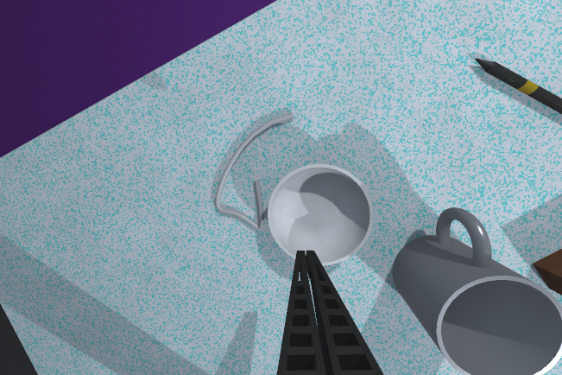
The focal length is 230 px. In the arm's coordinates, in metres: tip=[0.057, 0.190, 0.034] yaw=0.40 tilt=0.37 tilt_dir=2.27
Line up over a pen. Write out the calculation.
Pen: pixel (533, 91)
Spot straight below the gripper: (303, 214)
Gap right in the picture ≈ 0.194 m
Gap up in the picture ≈ 0.113 m
Picture right, in the arm's axes = (cos(yaw), sin(yaw)) = (cos(0.40), sin(0.40)) = (0.921, 0.389)
Picture up, in the arm's axes = (-sin(yaw), cos(yaw)) = (-0.389, 0.921)
Move = gap right · picture right + gap up · picture up = 0.194 · (0.921, 0.389) + 0.113 · (-0.389, 0.921) = (0.135, 0.180) m
New position = tip + move = (0.057, 0.190) + (0.135, 0.180) = (0.192, 0.370) m
Distance to move = √(0.135² + 0.180²) = 0.225 m
Lined up already (within 0.02 m)? 0.225 ≥ 0.02, so no
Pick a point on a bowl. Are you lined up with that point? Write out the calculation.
Bowl: pixel (320, 212)
Spot straight below the gripper: (303, 214)
Gap right in the picture ≈ 0.017 m
Gap up in the picture ≈ 0.002 m
Picture right, in the arm's axes = (cos(yaw), sin(yaw)) = (cos(0.40), sin(0.40)) = (0.921, 0.389)
Picture up, in the arm's axes = (-sin(yaw), cos(yaw)) = (-0.389, 0.921)
Move = gap right · picture right + gap up · picture up = 0.017 · (0.921, 0.389) + 0.002 · (-0.389, 0.921) = (0.015, 0.008) m
New position = tip + move = (0.057, 0.190) + (0.015, 0.008) = (0.072, 0.198) m
Distance to move = √(0.015² + 0.008²) = 0.017 m
Lined up (within 0.02 m)? 0.017 < 0.02, so yes
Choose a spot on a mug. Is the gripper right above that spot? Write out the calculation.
Mug: pixel (484, 314)
Spot straight below the gripper: (303, 214)
Gap right in the picture ≈ 0.159 m
Gap up in the picture ≈ -0.081 m
Picture right, in the arm's axes = (cos(yaw), sin(yaw)) = (cos(0.40), sin(0.40)) = (0.921, 0.389)
Picture up, in the arm's axes = (-sin(yaw), cos(yaw)) = (-0.389, 0.921)
Move = gap right · picture right + gap up · picture up = 0.159 · (0.921, 0.389) + (-0.081) · (-0.389, 0.921) = (0.178, -0.013) m
New position = tip + move = (0.057, 0.190) + (0.178, -0.013) = (0.235, 0.177) m
Distance to move = √(0.178² + (-0.013)²) = 0.178 m
Lined up (within 0.02 m)? 0.178 ≥ 0.02, so no
